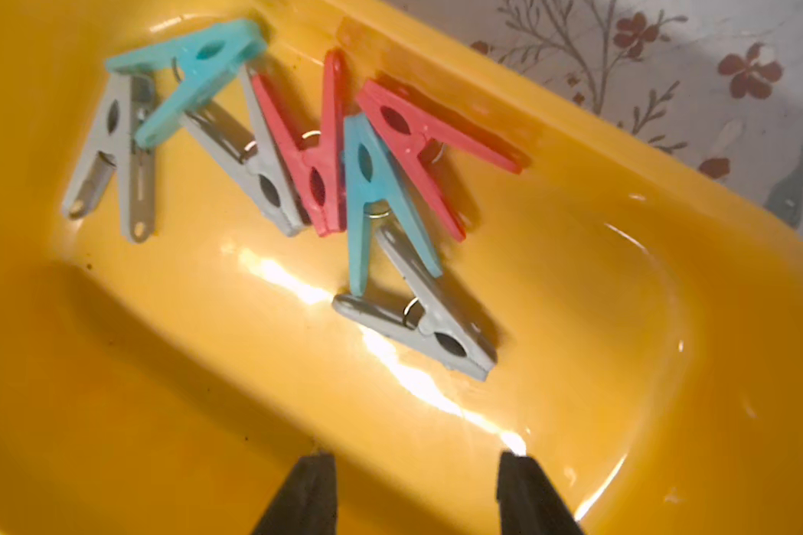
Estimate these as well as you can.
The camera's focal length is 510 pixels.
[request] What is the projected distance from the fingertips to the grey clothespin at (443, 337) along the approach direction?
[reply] About 2.8 inches along the axis.
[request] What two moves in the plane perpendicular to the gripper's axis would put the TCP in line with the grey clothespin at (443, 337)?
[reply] Shift 0.3 inches to the right and 1.1 inches down.
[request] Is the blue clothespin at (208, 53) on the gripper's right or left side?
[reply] Left!
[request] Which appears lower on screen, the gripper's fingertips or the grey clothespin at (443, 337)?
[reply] In the image, the gripper's fingertips appear lower than the grey clothespin at (443, 337).
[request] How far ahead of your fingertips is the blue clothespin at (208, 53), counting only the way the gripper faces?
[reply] 4.5 inches along the approach axis.
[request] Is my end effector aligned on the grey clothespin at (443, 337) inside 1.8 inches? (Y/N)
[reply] Y
